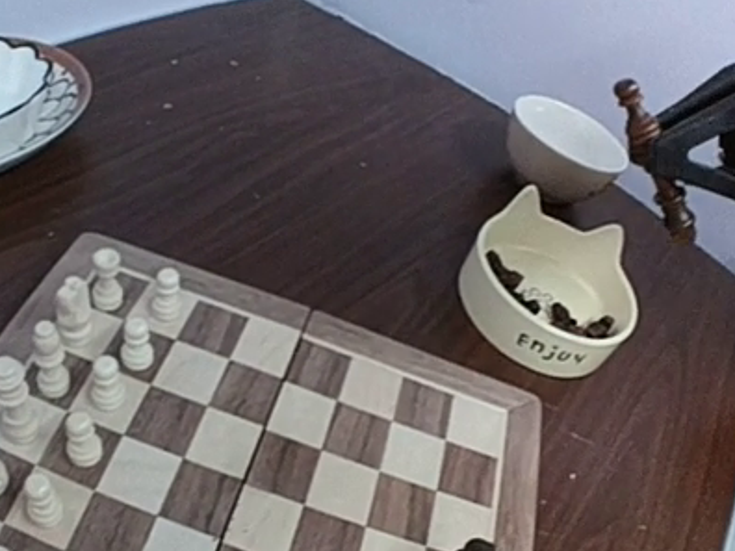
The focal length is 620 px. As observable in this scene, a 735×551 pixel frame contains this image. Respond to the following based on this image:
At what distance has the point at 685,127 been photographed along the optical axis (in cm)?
23.6

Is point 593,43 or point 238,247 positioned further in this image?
point 593,43

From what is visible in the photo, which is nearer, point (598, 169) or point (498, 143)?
point (598, 169)

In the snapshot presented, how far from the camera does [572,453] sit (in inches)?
14.14

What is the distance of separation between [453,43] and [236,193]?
1.437ft

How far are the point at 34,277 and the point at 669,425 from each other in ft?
1.417

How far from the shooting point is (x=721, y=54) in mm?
570

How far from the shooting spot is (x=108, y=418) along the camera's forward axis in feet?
0.863

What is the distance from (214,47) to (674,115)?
48.6cm

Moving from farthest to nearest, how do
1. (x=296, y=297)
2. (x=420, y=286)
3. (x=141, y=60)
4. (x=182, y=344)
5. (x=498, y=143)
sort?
(x=498, y=143)
(x=141, y=60)
(x=420, y=286)
(x=296, y=297)
(x=182, y=344)

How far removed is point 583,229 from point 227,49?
39.4 cm

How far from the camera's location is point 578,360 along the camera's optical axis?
38.9 cm

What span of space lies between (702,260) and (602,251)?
223 mm

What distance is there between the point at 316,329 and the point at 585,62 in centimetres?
51.1

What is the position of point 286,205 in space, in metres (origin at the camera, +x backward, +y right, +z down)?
(-0.447, -0.058, -0.051)

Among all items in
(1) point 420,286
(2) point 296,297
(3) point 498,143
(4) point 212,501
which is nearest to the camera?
(4) point 212,501

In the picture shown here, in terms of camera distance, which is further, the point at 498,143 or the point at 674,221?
the point at 498,143

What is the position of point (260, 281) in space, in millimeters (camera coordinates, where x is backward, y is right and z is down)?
(-386, -66, 3)

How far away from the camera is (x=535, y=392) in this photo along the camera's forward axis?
1.270 ft

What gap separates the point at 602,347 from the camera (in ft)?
1.262

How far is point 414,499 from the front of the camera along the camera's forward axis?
0.280 m

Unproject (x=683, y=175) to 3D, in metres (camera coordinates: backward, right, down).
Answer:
(-0.242, 0.134, -0.045)

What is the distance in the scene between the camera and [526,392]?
1.262ft
